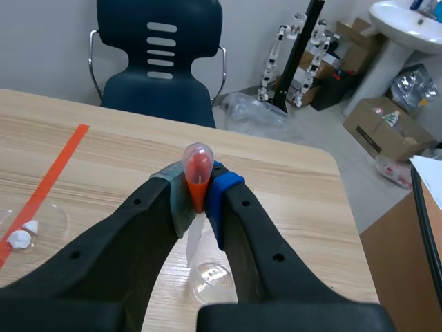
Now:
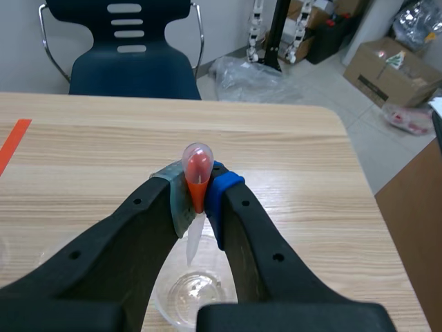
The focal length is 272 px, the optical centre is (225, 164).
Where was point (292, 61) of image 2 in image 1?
[298, 105]
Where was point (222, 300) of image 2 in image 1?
[231, 287]
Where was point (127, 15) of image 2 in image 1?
[162, 47]
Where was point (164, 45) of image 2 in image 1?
[188, 76]
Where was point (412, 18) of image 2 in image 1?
[408, 84]
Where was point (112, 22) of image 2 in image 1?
[148, 51]
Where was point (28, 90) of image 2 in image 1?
[60, 97]
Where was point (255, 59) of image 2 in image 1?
[265, 98]
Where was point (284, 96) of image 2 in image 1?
[287, 135]
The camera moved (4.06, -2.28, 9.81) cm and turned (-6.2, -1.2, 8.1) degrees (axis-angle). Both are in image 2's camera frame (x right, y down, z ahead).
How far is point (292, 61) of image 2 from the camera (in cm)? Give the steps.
Same point in image 1: (298, 105)
Lens distortion: small
Without the rotation = (298, 105) rotated by (6.2, 1.2, -8.1) degrees = (295, 62)
Parallax in x = 295 - 292 = 3 px, too small to triangulate
Depth ~ 172.8 cm
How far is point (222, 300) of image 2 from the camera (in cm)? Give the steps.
Same point in image 1: (231, 287)
Lens distortion: small
Without the rotation = (231, 287) rotated by (6.2, 1.2, -8.1) degrees = (251, 251)
Parallax in y = 251 - 300 = -49 px
Pixels from centre = 251 - 164 = 87 px
Depth = (focal length * move down - pixels from centre * move ahead) / parallax = (272 * (-2.28) - 87 * 9.81) / (-49) = (-620.16 - 853.47) / (-49) = -1473.63 / (-49) = 30.1 cm
